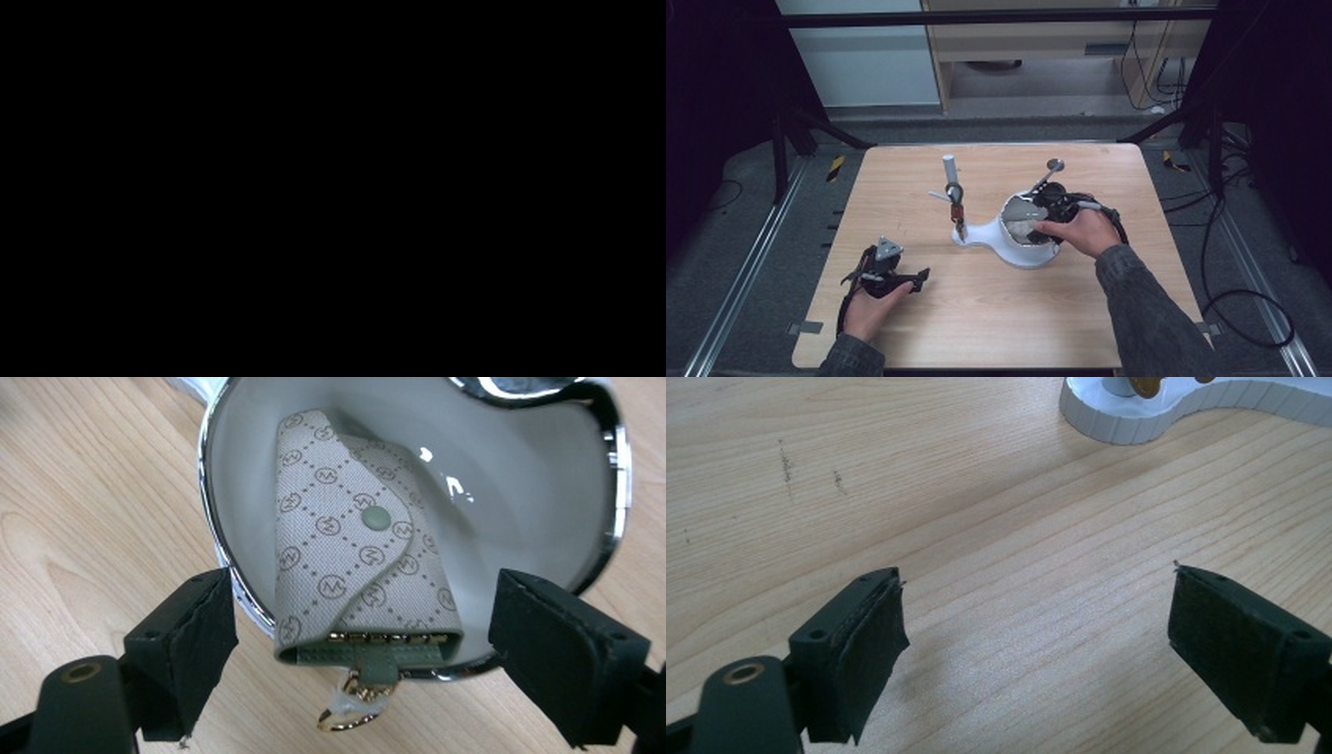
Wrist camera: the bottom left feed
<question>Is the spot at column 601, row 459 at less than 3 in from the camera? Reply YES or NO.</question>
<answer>NO</answer>
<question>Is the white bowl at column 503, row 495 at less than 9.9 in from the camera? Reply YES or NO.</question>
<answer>YES</answer>
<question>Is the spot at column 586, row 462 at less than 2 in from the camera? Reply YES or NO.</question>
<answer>NO</answer>
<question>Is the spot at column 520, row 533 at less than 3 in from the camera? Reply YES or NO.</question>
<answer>NO</answer>
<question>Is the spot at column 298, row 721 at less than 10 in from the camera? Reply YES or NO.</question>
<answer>YES</answer>
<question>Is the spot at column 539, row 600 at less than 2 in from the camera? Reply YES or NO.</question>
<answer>NO</answer>
